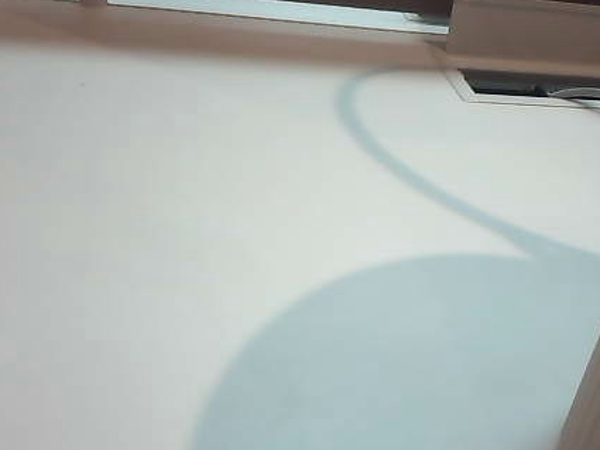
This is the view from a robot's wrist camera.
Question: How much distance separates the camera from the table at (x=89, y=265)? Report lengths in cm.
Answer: 31.3cm

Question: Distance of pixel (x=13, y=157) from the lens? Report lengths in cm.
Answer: 38.2cm

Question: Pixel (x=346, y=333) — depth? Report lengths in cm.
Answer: 28.9cm

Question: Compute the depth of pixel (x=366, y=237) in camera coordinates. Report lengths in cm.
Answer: 35.1cm

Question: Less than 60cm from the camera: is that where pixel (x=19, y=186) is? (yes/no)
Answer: yes

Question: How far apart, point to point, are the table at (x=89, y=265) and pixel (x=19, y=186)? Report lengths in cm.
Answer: 7.9cm

